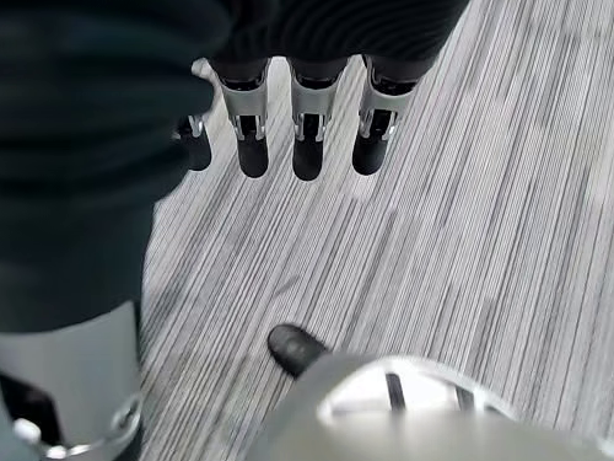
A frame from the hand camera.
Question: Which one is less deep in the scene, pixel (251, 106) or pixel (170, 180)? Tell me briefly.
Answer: The closer one is pixel (170, 180).

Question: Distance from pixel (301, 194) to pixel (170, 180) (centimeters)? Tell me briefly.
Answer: Roughly 54.9 cm in a straight line.

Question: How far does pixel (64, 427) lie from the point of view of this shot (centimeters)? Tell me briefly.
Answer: Somewhere near 6.0 cm.

